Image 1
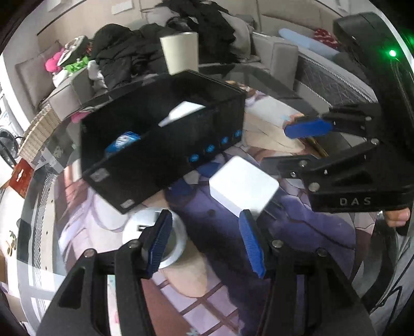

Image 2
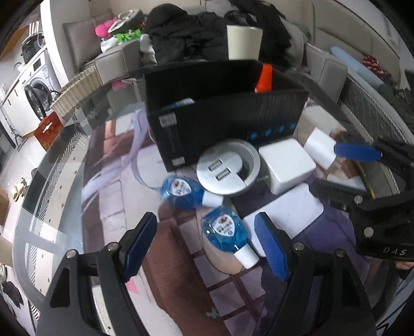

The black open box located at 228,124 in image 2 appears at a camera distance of 137mm.
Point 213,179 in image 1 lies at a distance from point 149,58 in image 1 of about 825mm.
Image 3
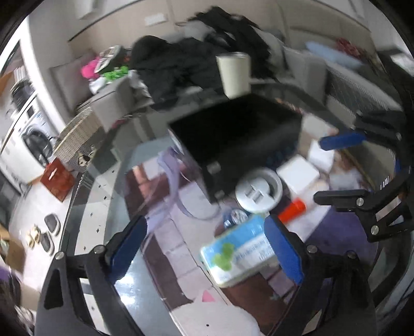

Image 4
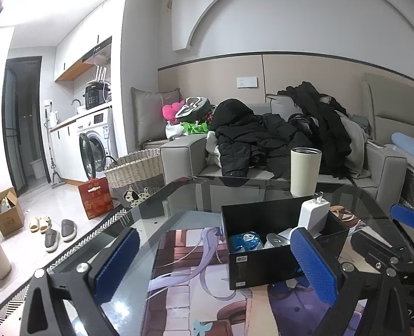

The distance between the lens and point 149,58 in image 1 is 630mm.
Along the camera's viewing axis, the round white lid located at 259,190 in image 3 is 179mm out.
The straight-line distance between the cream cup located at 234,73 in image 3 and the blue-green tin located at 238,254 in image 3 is 379mm.
